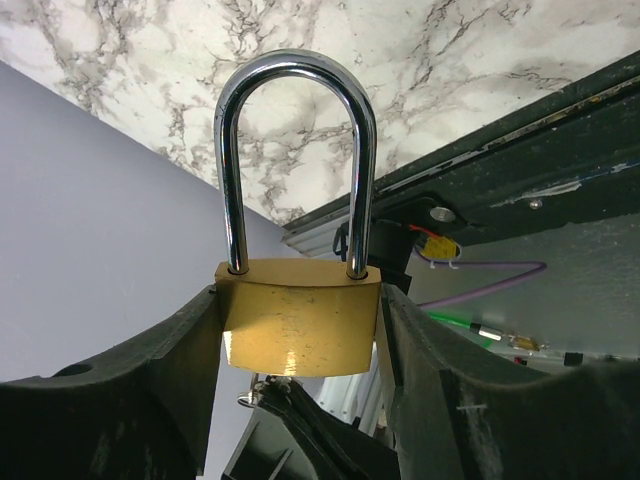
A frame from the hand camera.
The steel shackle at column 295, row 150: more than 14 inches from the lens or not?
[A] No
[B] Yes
B
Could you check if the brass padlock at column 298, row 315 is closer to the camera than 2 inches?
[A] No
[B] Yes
A
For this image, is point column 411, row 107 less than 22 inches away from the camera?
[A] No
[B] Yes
B
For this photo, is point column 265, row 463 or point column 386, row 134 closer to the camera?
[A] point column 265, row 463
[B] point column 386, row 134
A
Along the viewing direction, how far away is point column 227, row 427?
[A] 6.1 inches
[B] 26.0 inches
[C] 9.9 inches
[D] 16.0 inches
B
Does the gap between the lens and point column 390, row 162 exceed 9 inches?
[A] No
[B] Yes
B
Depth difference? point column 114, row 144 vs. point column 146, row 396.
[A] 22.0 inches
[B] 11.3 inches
A
